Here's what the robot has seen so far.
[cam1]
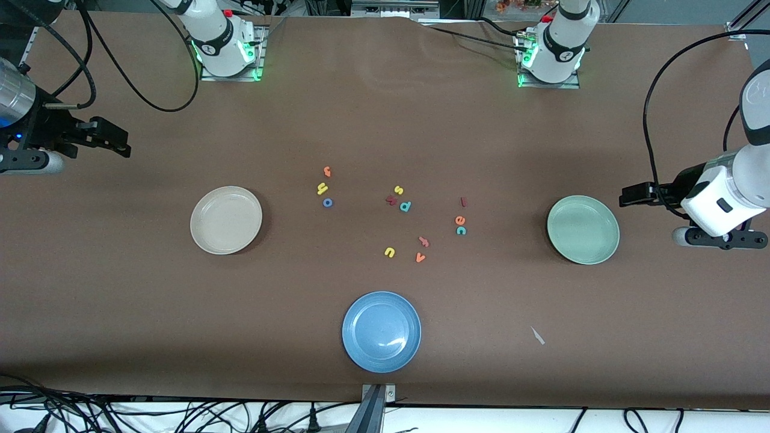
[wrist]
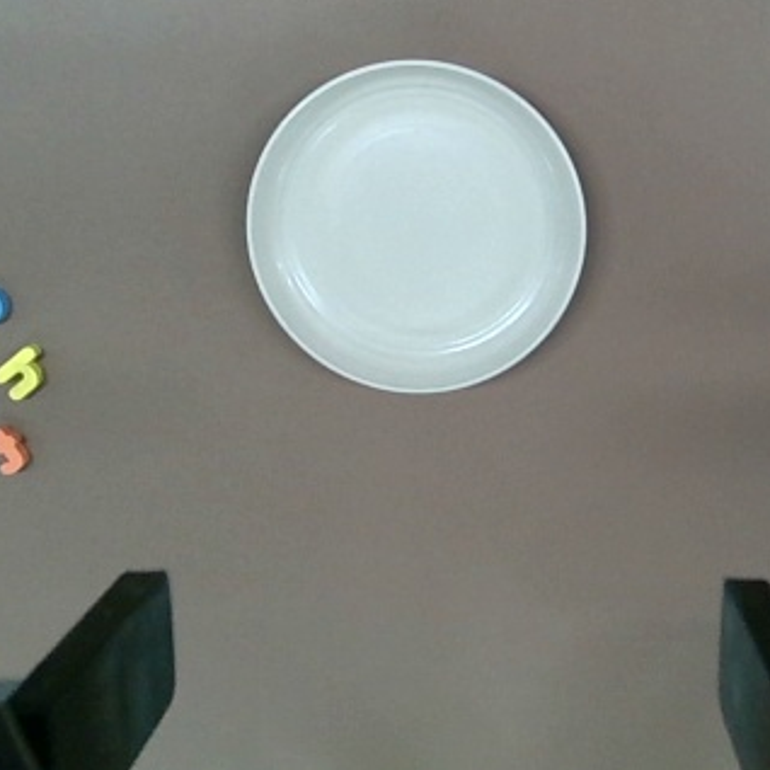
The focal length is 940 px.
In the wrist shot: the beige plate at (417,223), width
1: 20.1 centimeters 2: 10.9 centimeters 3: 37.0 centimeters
1

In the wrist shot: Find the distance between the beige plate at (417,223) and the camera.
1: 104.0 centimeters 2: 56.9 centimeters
2

